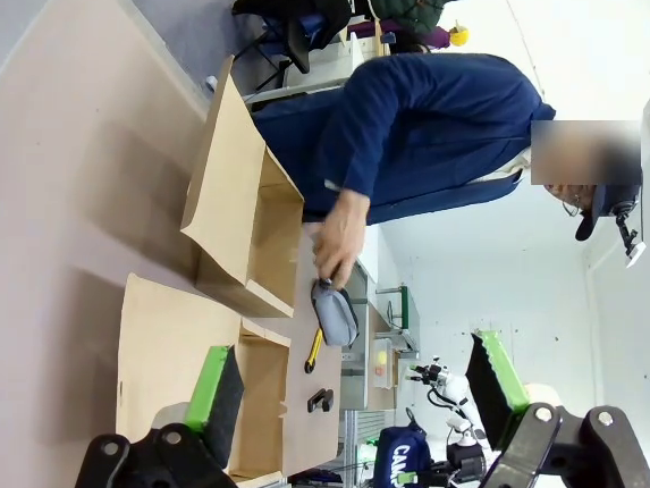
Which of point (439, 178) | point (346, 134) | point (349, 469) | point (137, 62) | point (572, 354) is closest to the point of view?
point (137, 62)

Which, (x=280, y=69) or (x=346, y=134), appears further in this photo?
(x=280, y=69)

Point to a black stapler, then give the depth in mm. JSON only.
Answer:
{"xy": [319, 398], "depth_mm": 1034}

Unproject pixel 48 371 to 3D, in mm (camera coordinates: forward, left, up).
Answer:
(323, 269, -123)

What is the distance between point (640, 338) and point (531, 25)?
2.271 m

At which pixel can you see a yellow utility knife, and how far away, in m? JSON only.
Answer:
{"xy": [314, 350], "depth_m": 1.044}

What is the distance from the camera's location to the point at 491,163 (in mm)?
823

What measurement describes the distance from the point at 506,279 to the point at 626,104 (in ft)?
5.988

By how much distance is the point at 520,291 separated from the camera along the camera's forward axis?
10.873ft

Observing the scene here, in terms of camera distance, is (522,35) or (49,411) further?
(522,35)

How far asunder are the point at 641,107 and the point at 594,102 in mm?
394

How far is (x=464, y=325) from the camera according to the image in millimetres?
3363

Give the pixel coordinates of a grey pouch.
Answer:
[336, 312]

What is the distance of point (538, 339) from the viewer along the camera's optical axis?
10.058ft

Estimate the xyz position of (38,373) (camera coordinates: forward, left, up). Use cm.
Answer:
(31.1, 27.4, -12.3)

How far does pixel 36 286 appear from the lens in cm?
32.5

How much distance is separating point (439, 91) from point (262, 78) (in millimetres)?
2007

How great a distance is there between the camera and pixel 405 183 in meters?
0.868

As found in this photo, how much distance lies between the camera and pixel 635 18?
1.834 m

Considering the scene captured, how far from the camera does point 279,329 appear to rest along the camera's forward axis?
864 mm
